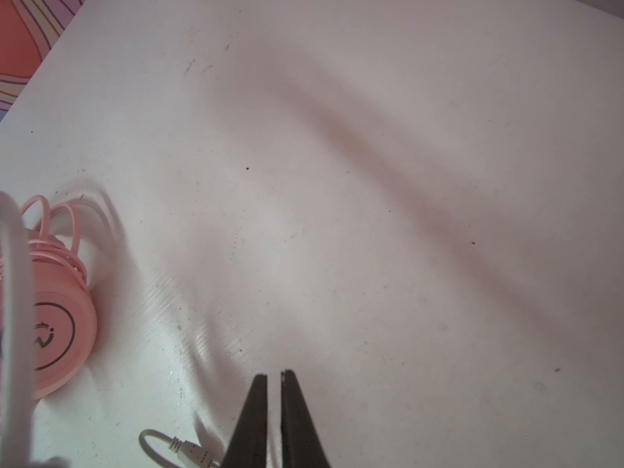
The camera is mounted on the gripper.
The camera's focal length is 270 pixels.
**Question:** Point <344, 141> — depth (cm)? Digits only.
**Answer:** 21.8

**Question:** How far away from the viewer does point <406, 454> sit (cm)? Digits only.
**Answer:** 16.9

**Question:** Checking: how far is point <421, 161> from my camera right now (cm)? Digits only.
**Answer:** 20.0

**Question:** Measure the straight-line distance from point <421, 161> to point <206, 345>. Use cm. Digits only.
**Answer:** 21.4

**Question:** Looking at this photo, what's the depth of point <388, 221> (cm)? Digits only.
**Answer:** 19.8

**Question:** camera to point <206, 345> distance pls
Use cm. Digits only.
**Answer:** 21.5

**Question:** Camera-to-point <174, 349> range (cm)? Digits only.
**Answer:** 22.2

